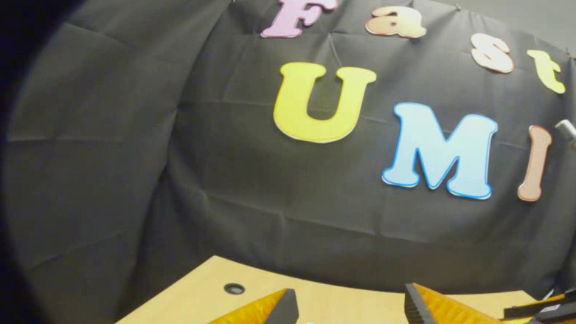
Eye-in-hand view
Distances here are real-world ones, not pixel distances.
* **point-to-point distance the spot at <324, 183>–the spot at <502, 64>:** 1000 millimeters
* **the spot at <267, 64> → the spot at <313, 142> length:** 436 millimeters
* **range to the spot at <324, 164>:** 788 millimeters
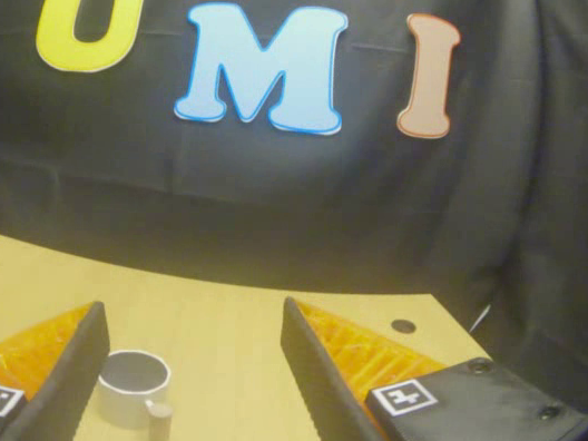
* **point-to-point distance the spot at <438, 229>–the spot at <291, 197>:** 370 millimeters
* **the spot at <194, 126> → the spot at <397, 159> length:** 450 millimeters
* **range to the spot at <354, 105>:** 717 millimeters
